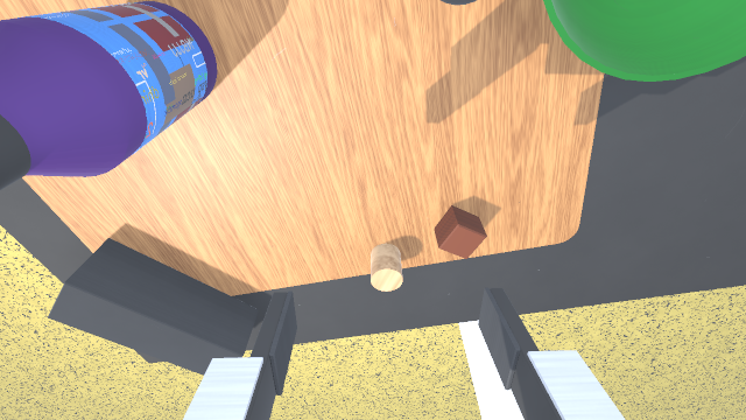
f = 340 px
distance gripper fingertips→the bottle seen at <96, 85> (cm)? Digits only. 13.8
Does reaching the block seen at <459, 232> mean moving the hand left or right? right
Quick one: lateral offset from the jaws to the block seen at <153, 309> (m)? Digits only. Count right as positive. -0.178
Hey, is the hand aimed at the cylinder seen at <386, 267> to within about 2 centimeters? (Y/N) N
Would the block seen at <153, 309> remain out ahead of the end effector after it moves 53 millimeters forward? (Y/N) Y
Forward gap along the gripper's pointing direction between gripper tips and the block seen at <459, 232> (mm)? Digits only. 98
